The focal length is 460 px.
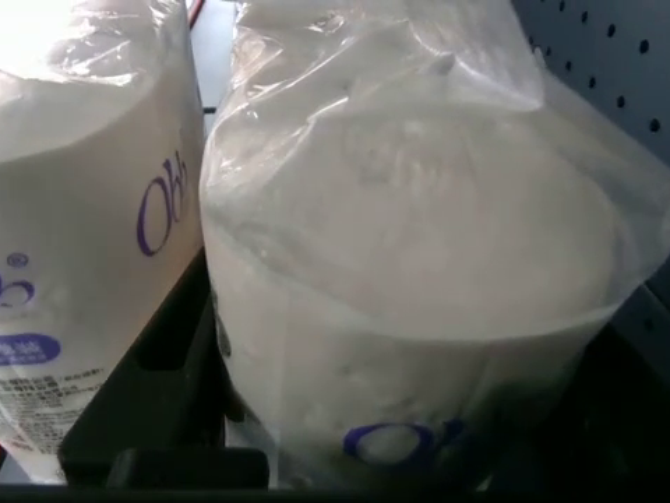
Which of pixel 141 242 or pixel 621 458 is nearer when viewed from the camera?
pixel 621 458

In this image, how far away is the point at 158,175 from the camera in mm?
116

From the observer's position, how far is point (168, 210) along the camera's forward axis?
0.403 ft

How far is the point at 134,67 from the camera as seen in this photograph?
11.3cm

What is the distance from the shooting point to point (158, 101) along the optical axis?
11.2 centimetres

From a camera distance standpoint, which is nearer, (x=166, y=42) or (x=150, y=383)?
(x=150, y=383)

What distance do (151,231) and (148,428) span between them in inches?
2.30

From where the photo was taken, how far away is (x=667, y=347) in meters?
0.21

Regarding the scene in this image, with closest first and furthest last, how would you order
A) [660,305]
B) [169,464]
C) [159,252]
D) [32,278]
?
1. [169,464]
2. [32,278]
3. [159,252]
4. [660,305]

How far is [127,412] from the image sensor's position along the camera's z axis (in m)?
0.07

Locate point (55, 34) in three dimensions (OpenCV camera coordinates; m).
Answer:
(-0.073, -0.057, 0.118)

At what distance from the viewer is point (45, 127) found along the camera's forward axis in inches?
3.45

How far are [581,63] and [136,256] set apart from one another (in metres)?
0.26

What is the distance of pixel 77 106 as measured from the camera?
9.2cm

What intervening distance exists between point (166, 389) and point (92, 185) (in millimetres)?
47

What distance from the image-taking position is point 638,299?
222 millimetres

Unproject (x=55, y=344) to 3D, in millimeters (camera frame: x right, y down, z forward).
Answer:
(-69, 23, 111)

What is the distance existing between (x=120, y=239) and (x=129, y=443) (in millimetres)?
54

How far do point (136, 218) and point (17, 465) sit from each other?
165 millimetres

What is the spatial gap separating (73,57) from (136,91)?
0.02 m

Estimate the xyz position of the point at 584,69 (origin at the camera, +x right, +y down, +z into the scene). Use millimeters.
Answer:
(137, -100, 252)

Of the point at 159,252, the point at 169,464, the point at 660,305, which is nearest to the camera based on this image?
the point at 169,464
